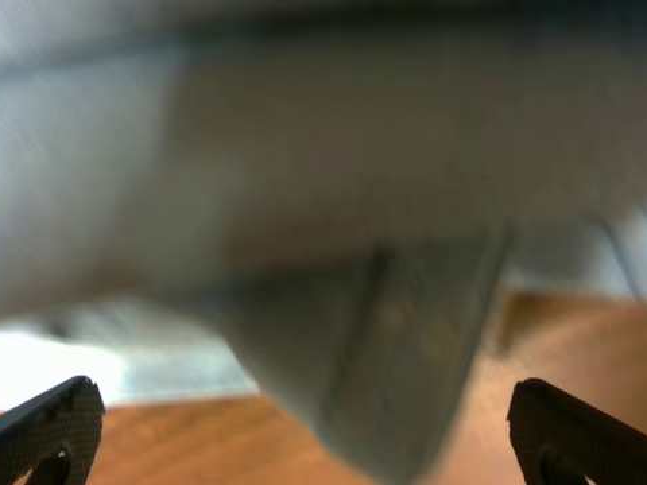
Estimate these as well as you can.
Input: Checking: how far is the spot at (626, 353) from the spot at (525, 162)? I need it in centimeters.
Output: Roughly 5.7 cm.
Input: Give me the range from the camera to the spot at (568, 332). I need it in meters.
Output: Somewhere near 0.102 m.
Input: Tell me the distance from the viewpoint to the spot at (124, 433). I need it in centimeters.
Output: I'd estimate 13.5 cm.
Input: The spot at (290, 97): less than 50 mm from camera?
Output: no
